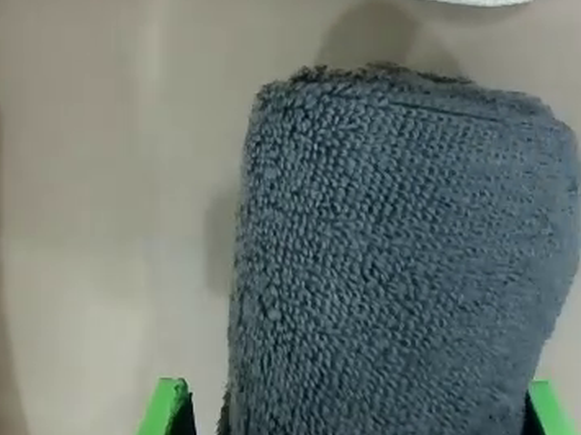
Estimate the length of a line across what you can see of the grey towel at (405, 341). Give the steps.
Real size ≈ 6.0 cm
Edge pixels: (230, 325), (541, 354)
Size in pixels = √((541 − 230)² + (354 − 325)²) = 312 px
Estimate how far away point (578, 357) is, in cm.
18.8
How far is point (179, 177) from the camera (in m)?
0.171
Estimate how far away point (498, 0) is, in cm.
14.9
